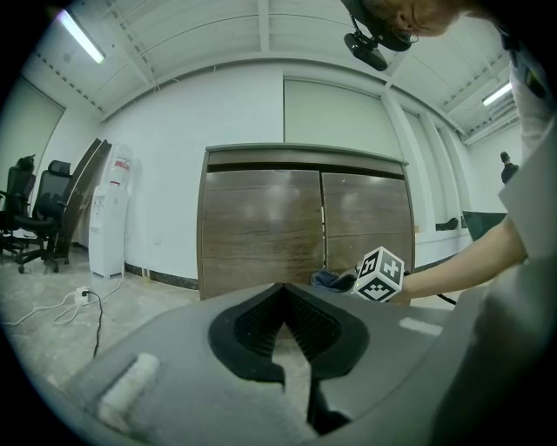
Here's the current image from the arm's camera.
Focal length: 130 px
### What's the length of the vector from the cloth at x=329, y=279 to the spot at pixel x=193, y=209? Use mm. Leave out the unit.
987

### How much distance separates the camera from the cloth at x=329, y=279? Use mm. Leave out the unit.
330

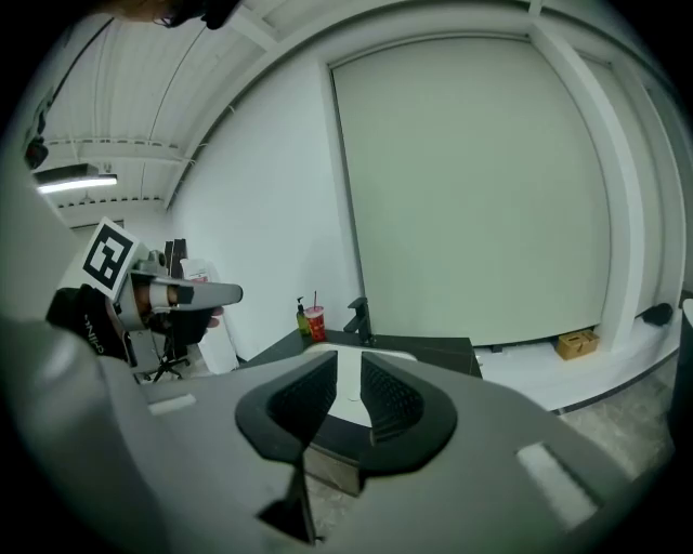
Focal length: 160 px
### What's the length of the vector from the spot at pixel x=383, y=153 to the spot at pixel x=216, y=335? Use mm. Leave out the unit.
2092

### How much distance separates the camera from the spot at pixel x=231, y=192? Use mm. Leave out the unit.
1043

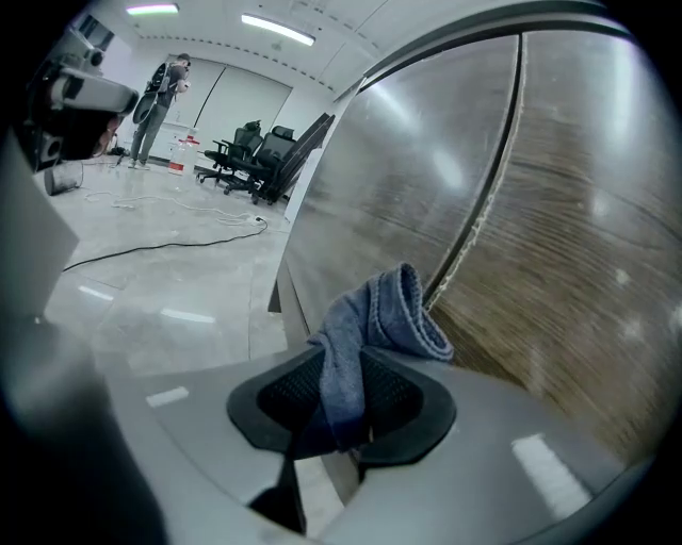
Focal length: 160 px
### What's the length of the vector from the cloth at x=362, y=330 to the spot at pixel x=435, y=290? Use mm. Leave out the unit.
54

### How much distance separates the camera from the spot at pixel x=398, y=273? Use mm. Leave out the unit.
101

